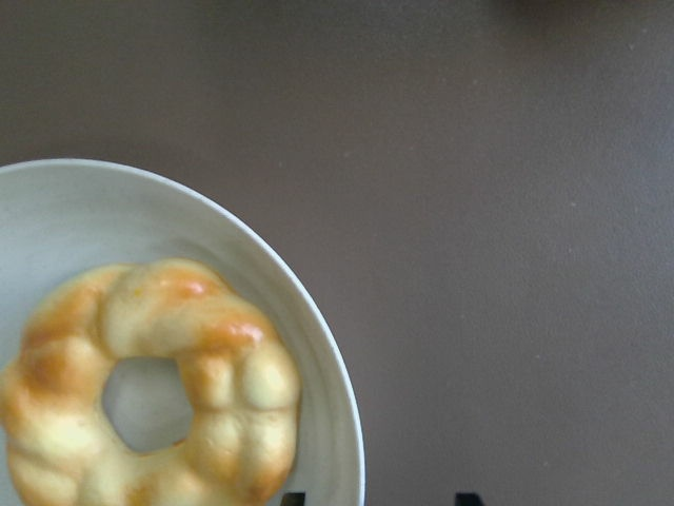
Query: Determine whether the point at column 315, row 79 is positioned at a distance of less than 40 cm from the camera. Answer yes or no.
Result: yes
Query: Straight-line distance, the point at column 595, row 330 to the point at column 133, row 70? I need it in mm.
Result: 194 mm
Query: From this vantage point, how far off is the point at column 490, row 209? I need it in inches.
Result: 6.8 in
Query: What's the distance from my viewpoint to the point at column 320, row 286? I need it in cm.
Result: 17.9 cm
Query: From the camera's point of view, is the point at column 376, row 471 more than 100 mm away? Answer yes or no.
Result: yes
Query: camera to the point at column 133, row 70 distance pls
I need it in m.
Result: 0.183 m
